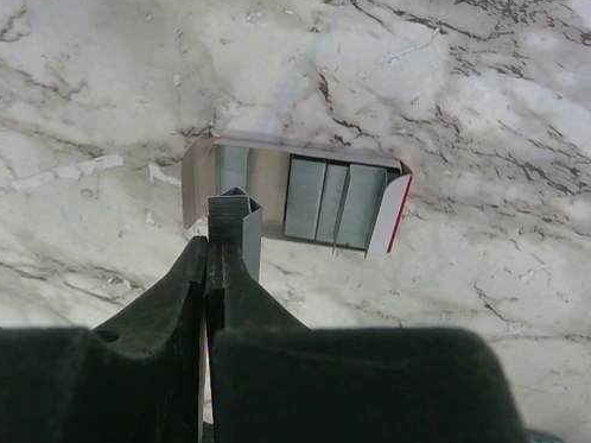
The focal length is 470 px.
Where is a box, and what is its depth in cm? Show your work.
Position in the image: (318, 196)
Opposite edges: (181, 174), (402, 208)
Size in pixels = √((402 - 181)² + (208 - 174)²) = 224 px
Real size ≈ 8.3 cm
Depth = focal length × real size / size in pixels = 470 × 8.3 / 224 = 17.4 cm
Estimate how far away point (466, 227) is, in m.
0.18
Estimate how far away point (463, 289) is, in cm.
19.6
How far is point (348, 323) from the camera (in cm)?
22.4
